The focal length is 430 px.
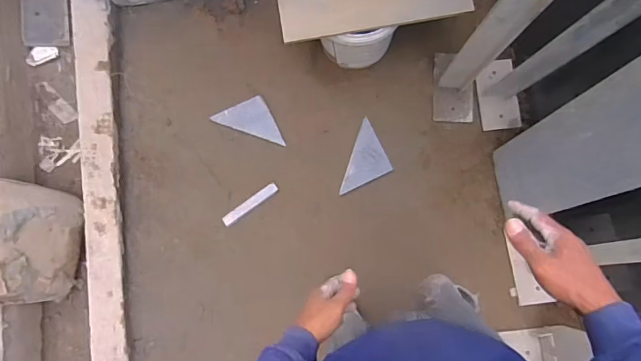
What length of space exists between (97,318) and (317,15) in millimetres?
1153

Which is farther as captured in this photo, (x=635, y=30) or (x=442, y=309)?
(x=635, y=30)

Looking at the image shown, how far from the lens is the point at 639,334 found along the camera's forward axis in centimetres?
44.3

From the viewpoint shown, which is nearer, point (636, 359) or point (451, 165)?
point (636, 359)

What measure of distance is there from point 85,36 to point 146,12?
0.223 m

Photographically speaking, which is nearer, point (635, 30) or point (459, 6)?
point (635, 30)

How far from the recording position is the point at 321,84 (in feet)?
4.961

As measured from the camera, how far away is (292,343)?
0.583 meters

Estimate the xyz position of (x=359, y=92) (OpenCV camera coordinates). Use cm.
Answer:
(14.2, -31.5, 152.4)

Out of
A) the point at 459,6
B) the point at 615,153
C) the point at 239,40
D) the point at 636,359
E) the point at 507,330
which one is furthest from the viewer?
the point at 239,40

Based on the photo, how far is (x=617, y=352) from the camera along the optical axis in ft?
1.435

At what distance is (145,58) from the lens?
154.4 cm

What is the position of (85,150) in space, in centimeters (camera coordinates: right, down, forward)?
(-79.1, -10.3, 147.8)

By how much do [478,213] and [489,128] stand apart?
0.302 metres

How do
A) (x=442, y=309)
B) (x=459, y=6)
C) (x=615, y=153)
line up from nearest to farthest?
1. (x=442, y=309)
2. (x=615, y=153)
3. (x=459, y=6)

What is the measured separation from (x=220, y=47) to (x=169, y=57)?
18.7 cm

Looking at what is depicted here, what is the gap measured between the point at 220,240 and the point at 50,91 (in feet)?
3.195

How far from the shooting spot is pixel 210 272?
146.6 centimetres

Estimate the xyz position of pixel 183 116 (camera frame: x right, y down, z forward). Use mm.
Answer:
(-482, -226, 1532)

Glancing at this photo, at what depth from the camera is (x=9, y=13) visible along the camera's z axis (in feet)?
5.449

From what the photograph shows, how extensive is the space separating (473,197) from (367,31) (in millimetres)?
647

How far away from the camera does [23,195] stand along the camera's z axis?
148.3cm

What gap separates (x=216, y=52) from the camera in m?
1.542
